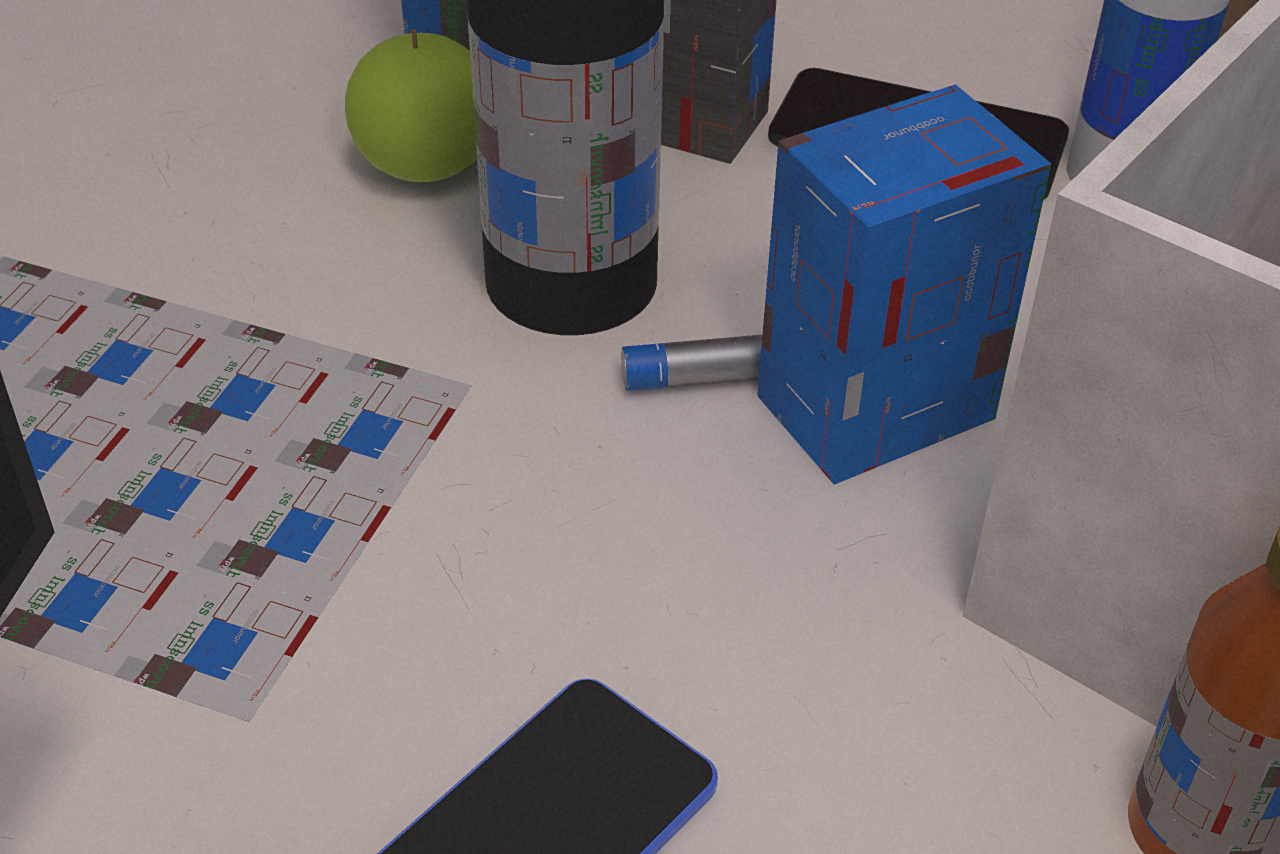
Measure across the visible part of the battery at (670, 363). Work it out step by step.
Real size ~ 6.5 cm
Endpoints: (622, 368), (760, 356)
Apparent size = sqrt((760 - 622)**2 + (368 - 356)**2) = 139 px
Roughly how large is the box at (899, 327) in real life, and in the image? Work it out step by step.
Real size ~ 16.5 cm
Endpoints: (888, 462), (919, 96)
Apparent size = sqrt((919 - 888)**2 + (462 - 96)**2) = 367 px
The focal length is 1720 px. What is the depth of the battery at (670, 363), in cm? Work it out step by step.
Depth = focal length * real size / apparent size = 1720 * 6.5 / 139 = 80.4 cm
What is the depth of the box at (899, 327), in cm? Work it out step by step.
Depth = focal length * real size / apparent size = 1720 * 16.5 / 367 = 77.3 cm
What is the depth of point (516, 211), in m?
0.80
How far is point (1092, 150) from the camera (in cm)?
91.8
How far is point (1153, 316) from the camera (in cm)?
57.3
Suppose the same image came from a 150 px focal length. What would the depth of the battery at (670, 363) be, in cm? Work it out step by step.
Depth = focal length * real size / apparent size = 150 * 6.5 / 139 = 7.0 cm
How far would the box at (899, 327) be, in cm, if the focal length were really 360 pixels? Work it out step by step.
Depth = focal length * real size / apparent size = 360 * 16.5 / 367 = 16.2 cm
